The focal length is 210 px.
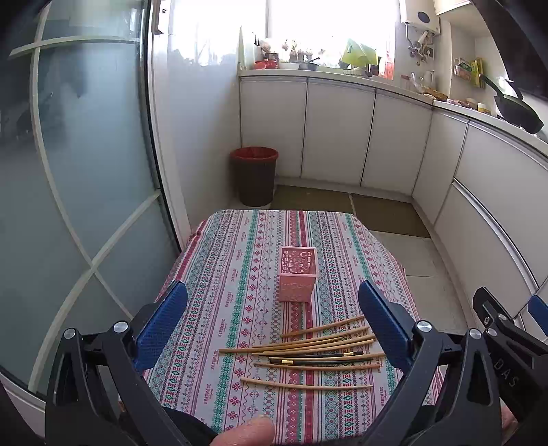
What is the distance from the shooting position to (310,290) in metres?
0.41

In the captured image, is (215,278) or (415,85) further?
(415,85)

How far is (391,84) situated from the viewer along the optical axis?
4.124ft

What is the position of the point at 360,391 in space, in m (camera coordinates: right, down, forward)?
(0.157, 0.302, 0.268)

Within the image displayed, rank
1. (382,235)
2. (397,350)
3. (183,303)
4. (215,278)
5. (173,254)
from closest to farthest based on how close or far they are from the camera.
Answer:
(397,350) < (183,303) < (215,278) < (173,254) < (382,235)

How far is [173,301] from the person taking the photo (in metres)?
0.09

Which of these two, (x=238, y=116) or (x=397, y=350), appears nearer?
(x=397, y=350)

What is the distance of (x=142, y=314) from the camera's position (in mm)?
76

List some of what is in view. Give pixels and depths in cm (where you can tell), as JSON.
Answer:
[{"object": "red-lined bin", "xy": [254, 175], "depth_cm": 112.1}, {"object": "glass door", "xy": [68, 206]}, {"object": "patterned tablecloth", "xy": [239, 274], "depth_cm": 50.3}, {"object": "pink lattice holder", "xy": [297, 274], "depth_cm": 38.3}]

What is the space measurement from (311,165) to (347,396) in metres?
1.26

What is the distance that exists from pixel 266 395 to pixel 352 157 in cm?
129.2

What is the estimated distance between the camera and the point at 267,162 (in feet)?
3.56

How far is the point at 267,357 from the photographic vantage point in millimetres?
338

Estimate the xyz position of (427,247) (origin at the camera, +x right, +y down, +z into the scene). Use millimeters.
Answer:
(873, 129, 965)

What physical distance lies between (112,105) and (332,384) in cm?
64.2

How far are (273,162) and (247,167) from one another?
14.5cm

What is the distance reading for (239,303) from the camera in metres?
0.43

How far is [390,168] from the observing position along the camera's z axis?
3.946 feet
